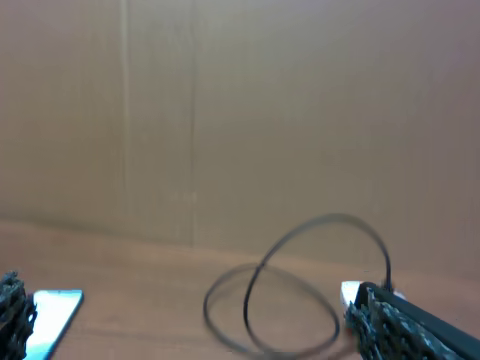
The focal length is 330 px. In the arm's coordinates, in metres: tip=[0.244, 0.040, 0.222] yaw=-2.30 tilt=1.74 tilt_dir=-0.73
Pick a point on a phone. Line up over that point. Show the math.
Phone: at (58, 303)
Where the gripper would land: below the image
Gap right in the image ≈ -0.197 m
Gap up in the image ≈ 0.317 m
Image right, in the arm's axes = (cos(yaw), sin(yaw)) = (cos(-2.30), sin(-2.30)) = (-0.666, -0.746)
Image up, in the arm's axes = (-sin(yaw), cos(yaw)) = (0.746, -0.666)
Move = gap right * image right + gap up * image up = -0.197 * (-0.666, -0.746) + 0.317 * (0.746, -0.666) = (0.368, -0.064) m
Goal = tip + move = (0.244, 0.040) + (0.368, -0.064) = (0.612, -0.024) m
Distance to move = sqrt(0.368^2 + (-0.064)^2) = 0.374 m
Lined up before moving (within 0.02 m)? 0.374 >= 0.02, so no
